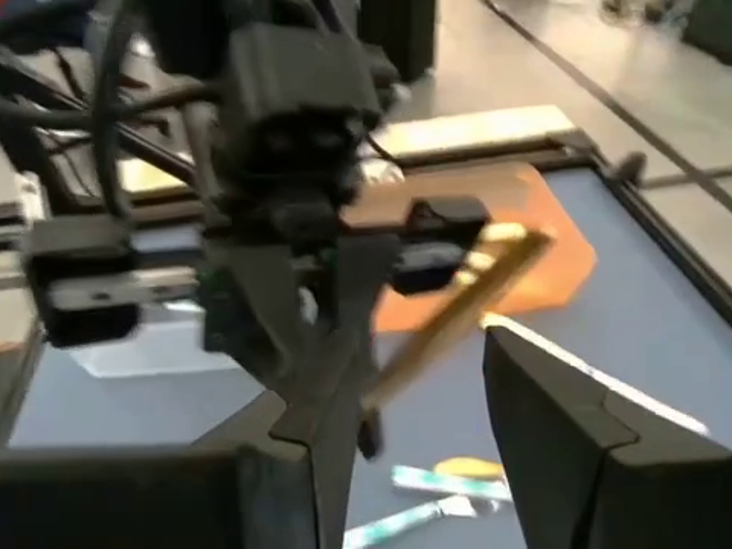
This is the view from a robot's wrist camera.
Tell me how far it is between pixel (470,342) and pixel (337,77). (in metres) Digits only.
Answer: 0.391
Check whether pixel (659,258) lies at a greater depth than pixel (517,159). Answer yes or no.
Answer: no
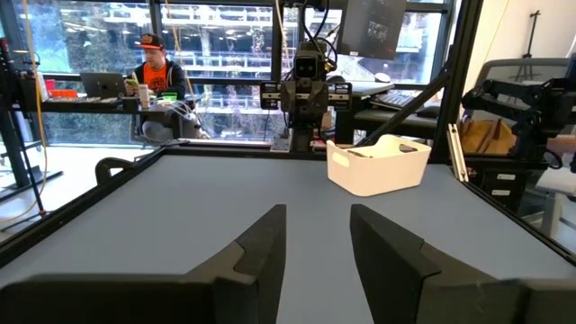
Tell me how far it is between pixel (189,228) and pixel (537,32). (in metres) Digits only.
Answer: 3.256
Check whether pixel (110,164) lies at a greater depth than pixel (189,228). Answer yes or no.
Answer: yes
